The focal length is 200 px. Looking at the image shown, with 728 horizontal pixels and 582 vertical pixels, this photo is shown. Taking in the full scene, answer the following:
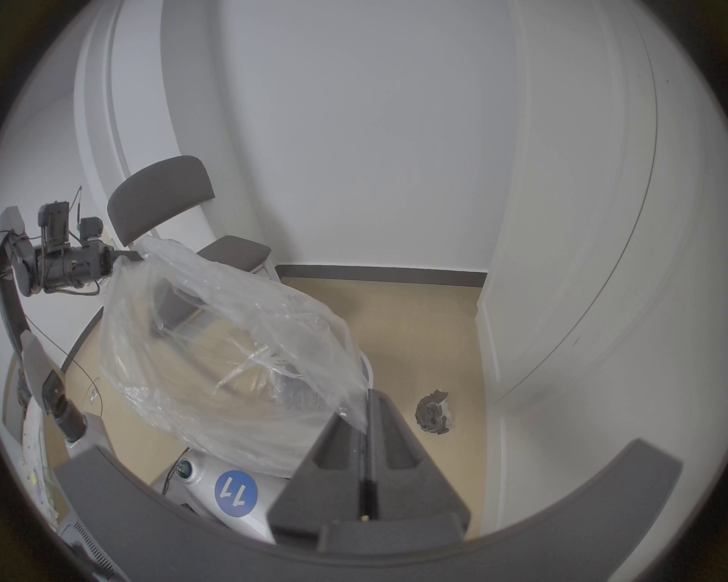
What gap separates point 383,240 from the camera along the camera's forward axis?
0.856 meters

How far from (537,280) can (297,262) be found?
104.4cm

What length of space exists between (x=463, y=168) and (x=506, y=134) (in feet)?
0.657

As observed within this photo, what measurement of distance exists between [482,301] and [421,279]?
13.63 inches

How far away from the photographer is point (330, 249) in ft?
3.126

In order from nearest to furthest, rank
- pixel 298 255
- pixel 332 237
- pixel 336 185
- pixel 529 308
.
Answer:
pixel 529 308 → pixel 336 185 → pixel 332 237 → pixel 298 255

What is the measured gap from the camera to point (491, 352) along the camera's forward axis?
20.13 inches

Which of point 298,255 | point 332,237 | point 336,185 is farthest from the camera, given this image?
point 298,255

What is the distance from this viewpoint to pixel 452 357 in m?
0.653

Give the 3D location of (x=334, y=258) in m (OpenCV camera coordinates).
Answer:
(-0.153, -0.168, 0.981)

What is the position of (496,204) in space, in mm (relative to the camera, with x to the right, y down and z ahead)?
(502, -331, 620)

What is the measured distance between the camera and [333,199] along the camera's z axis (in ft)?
2.535

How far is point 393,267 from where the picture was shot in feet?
3.073

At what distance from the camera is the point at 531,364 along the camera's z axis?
0.984 feet

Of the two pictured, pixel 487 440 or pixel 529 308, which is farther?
pixel 487 440

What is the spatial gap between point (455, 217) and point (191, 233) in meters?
1.114

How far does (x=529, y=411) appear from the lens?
0.885ft

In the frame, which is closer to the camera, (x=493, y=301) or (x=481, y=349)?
(x=493, y=301)

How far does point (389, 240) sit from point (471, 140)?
505 mm

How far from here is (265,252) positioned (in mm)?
497

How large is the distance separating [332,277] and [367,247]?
11.13 inches

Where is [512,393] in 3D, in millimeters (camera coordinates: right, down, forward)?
(338, 233, 352)
